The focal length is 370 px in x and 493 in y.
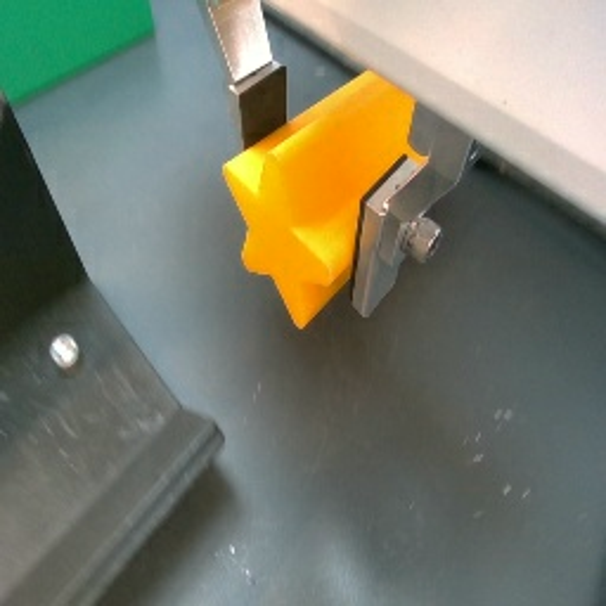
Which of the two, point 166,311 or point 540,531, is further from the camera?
point 166,311

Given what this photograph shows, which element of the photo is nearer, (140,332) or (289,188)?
(289,188)

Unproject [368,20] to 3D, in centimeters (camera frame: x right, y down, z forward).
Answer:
(1.5, -4.3, 7.4)

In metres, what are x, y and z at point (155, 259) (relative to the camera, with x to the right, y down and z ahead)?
(-0.071, -0.017, 0.186)

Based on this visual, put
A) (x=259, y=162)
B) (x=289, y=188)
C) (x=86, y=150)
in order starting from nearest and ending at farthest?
(x=289, y=188), (x=259, y=162), (x=86, y=150)

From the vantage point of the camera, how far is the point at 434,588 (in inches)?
4.96

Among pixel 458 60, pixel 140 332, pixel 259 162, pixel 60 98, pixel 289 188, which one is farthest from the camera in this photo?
pixel 60 98

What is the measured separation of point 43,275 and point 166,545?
98 mm

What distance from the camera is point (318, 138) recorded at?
0.124 meters

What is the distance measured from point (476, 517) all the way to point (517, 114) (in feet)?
0.387

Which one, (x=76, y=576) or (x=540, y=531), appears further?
(x=540, y=531)

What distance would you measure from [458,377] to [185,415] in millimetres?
116

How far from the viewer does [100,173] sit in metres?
0.213

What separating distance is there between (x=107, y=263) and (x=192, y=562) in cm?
11.6

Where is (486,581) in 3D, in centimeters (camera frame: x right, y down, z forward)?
(6.6, 7.3, 12.8)

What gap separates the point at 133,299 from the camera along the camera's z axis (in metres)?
0.174

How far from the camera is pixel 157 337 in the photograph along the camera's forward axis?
0.166 meters

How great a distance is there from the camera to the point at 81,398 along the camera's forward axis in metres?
0.143

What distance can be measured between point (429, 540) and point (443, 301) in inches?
3.37

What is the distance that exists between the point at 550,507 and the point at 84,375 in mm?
187

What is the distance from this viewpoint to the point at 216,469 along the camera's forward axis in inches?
5.54

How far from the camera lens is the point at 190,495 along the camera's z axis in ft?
0.446

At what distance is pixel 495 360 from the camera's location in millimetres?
169
